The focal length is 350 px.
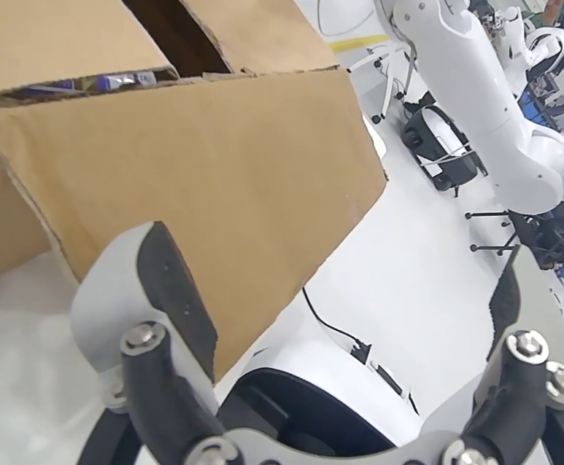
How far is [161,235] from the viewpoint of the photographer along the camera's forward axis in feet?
0.360

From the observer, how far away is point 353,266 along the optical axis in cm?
162.9

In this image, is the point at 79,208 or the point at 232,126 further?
the point at 232,126

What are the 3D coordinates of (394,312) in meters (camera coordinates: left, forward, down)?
(-0.545, 1.636, 0.391)

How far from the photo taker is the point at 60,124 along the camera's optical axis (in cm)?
12.8

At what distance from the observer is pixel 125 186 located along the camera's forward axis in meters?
0.144

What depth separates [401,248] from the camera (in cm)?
195.0

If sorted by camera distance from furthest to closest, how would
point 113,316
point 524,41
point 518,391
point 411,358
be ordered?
point 524,41
point 411,358
point 113,316
point 518,391

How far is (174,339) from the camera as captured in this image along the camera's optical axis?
8.7 cm

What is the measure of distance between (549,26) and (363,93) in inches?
53.13

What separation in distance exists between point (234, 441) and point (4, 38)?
149mm

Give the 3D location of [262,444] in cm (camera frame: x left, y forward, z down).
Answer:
(0.4, 6.3, 3.8)

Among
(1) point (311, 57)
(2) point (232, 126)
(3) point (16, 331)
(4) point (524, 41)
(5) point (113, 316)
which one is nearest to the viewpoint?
(5) point (113, 316)

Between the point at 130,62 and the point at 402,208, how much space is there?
218.2cm

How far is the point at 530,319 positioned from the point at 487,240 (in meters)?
3.262

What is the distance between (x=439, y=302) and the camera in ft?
6.284

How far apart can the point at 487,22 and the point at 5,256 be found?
102.26 inches

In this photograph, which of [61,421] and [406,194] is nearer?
[61,421]

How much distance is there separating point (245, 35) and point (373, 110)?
2.539 metres

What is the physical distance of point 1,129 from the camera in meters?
0.116

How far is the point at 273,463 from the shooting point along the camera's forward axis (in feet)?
0.200

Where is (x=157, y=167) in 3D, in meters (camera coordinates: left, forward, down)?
(0.052, 0.156, -0.028)
